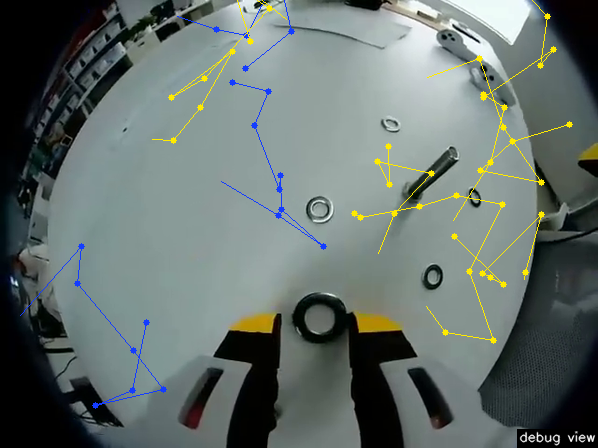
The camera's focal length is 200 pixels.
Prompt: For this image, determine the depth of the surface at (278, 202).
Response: 144 mm

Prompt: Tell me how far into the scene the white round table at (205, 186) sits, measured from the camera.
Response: 149 mm

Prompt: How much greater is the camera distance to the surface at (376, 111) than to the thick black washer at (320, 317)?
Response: 39 mm

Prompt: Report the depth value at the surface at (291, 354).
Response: 119 mm

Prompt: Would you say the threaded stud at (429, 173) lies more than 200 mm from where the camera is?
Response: No

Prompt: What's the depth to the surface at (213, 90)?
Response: 182 mm

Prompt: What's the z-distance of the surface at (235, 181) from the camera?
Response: 149 mm

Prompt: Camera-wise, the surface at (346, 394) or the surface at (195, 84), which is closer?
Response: The surface at (346, 394)

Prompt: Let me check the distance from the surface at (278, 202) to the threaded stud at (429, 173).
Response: 107 mm

